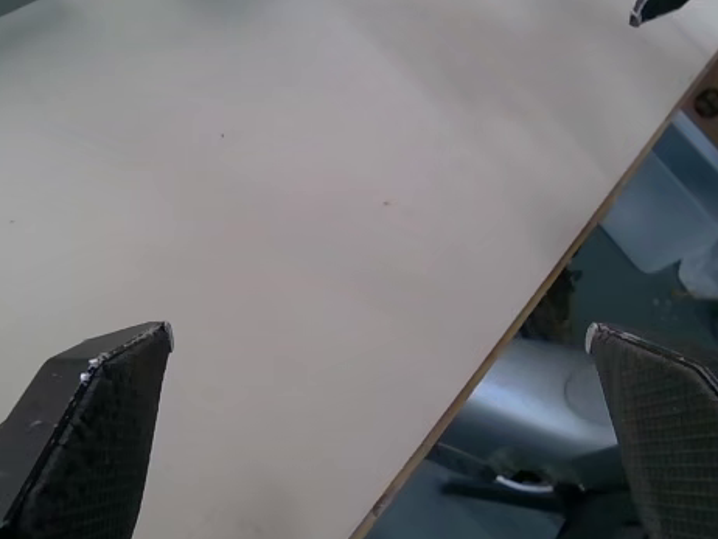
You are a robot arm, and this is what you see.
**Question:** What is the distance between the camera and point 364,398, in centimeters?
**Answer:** I'd estimate 15.7 cm.

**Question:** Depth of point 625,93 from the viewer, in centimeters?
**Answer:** Close to 30.5 cm.

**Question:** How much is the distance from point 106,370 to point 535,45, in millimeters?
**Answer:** Just about 270 mm.

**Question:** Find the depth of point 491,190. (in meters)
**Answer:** Approximately 0.223 m.

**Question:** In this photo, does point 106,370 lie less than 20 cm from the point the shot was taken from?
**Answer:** Yes.

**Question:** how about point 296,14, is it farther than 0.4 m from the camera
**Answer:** No.

